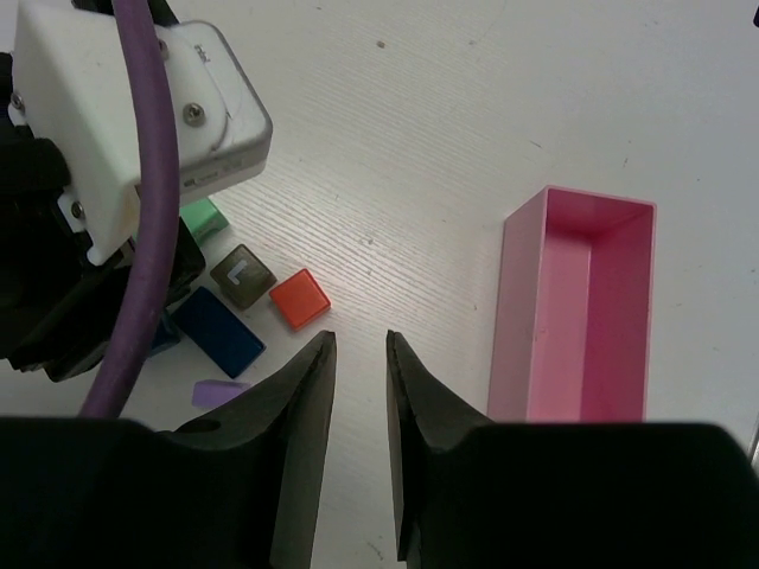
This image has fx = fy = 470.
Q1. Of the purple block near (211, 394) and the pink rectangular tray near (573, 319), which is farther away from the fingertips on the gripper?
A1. The pink rectangular tray.

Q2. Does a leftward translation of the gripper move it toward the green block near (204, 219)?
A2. Yes.

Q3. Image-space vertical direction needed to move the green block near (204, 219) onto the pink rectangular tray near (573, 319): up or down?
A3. Down.

